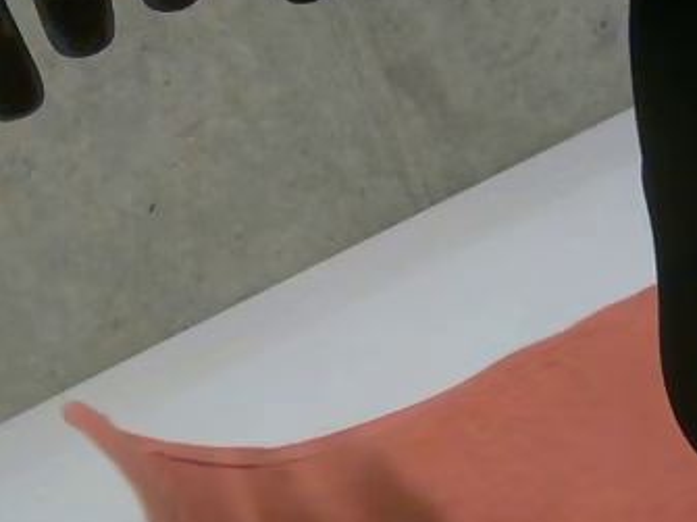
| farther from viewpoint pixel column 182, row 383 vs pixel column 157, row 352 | Pixel column 157, row 352 |
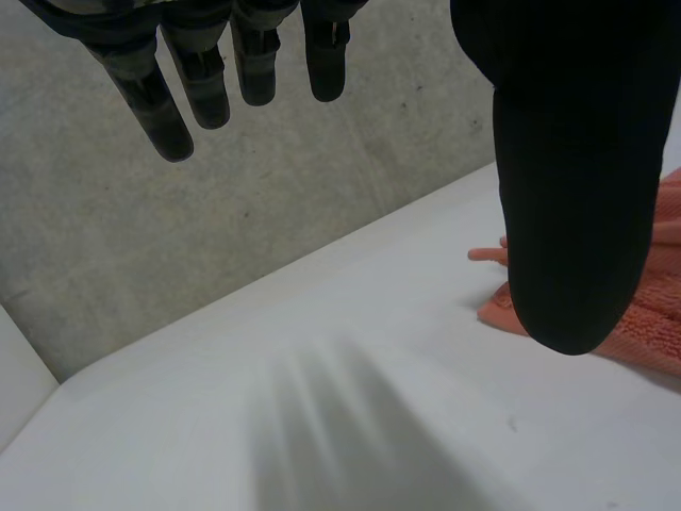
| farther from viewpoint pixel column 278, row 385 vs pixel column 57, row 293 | Pixel column 57, row 293 |
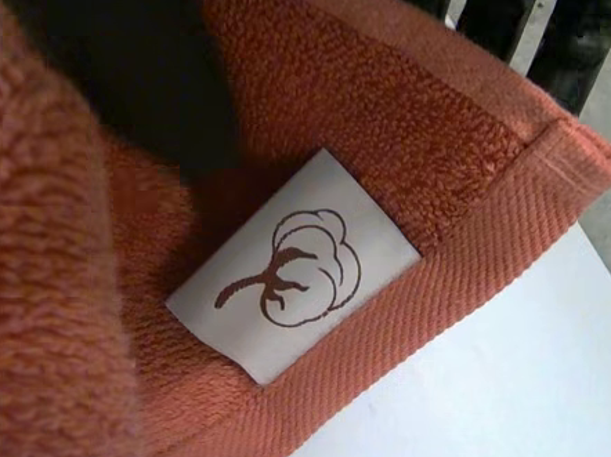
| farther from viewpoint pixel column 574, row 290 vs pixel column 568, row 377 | Pixel column 574, row 290 |
